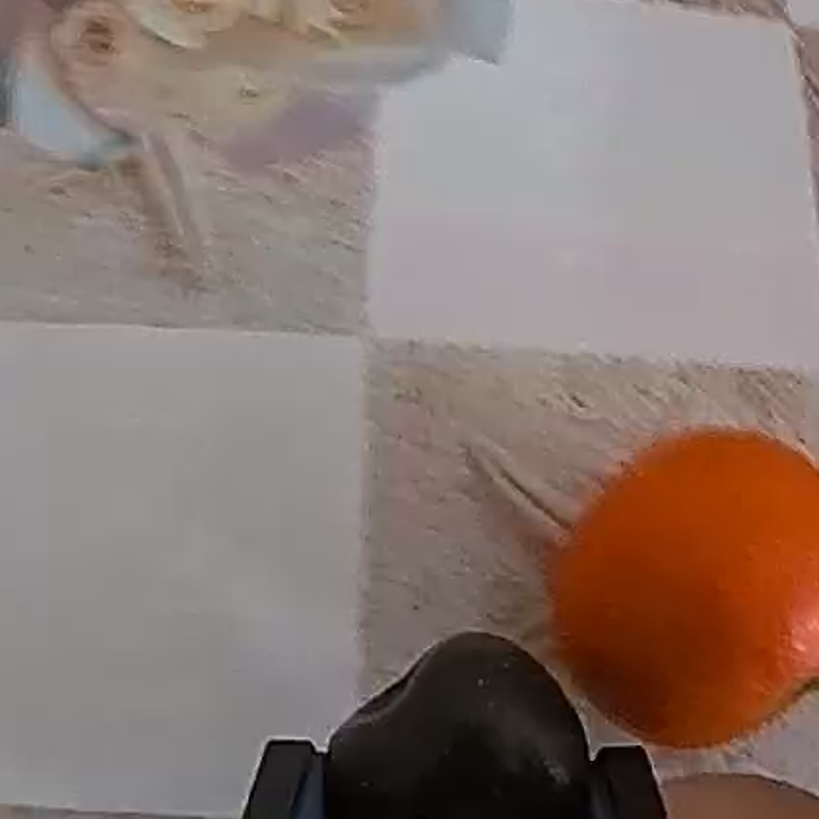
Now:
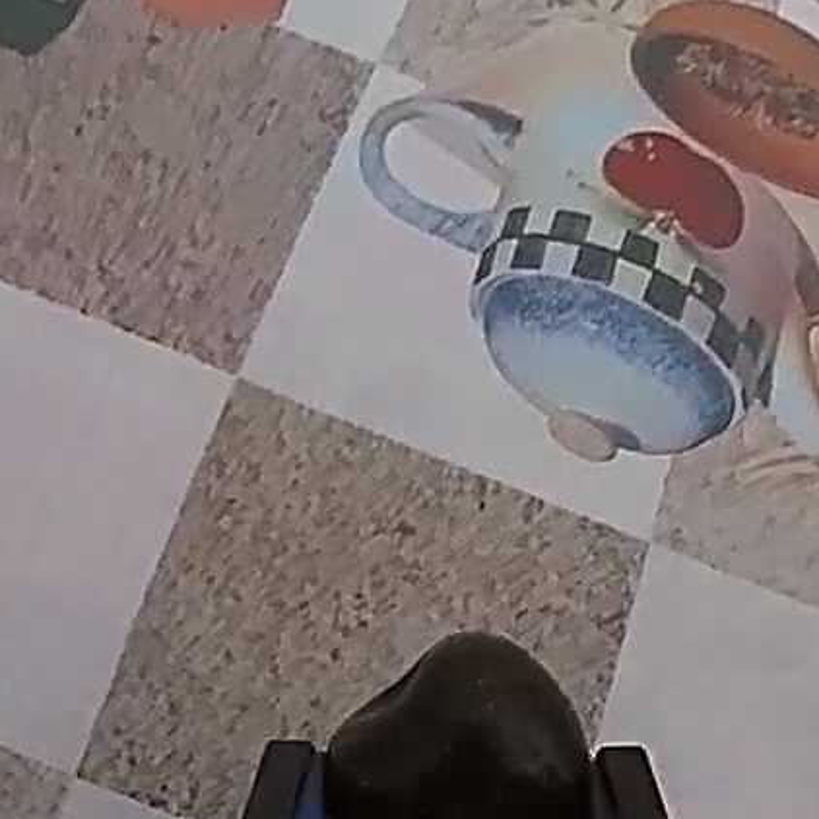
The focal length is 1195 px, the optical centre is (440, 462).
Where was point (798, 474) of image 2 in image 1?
[57, 185]
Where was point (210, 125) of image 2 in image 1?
out of view
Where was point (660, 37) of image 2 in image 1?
out of view
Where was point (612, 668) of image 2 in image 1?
out of view
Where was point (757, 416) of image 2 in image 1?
out of view
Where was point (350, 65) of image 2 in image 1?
out of view
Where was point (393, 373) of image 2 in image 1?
out of view
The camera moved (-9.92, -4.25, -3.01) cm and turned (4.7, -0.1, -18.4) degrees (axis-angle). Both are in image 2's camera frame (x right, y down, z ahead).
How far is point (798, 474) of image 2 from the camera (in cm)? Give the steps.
Same point in image 1: (57, 185)
Lens distortion: too large to triangulate
Depth by eye ≈ 19.0 cm
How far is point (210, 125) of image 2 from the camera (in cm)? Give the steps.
Same point in image 1: out of view, so can't triangulate
Depth by eye ≈ 18.4 cm
